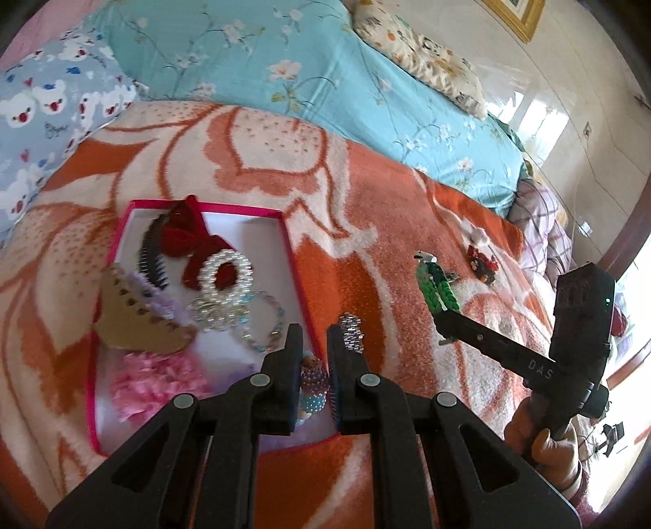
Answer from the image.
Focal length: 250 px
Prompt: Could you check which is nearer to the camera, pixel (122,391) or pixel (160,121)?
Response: pixel (122,391)

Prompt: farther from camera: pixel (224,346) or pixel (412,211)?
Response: pixel (412,211)

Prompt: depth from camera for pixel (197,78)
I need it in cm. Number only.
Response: 38.2

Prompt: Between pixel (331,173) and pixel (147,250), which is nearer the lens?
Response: pixel (147,250)

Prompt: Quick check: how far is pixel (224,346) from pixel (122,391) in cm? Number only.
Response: 10.9

